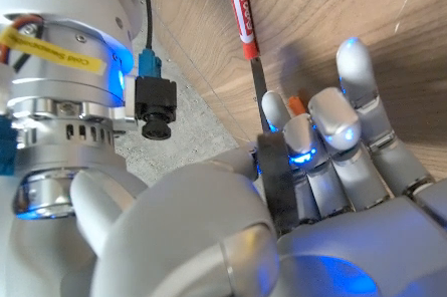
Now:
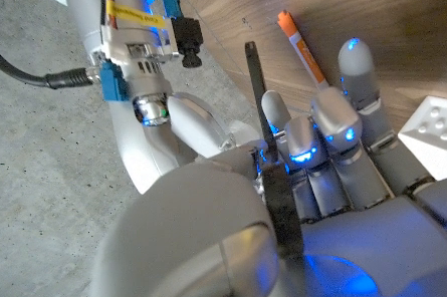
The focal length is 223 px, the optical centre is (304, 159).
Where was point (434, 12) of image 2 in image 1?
out of view
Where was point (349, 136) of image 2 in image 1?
moved
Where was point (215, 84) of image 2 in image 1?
[223, 150]
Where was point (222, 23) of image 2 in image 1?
[234, 99]
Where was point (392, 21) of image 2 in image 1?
[405, 114]
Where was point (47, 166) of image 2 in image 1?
hidden
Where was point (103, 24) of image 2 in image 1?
moved
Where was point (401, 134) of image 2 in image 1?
hidden
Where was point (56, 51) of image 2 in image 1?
hidden
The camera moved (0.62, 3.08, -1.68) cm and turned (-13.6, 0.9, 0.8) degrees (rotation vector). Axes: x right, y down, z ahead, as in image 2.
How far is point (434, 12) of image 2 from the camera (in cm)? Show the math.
Match in image 1: out of view, so can't triangulate
Depth by eye ~ 16.8 cm
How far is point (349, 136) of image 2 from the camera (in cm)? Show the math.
Match in image 1: it moved, so can't triangulate
Depth by eye ~ 9.0 cm
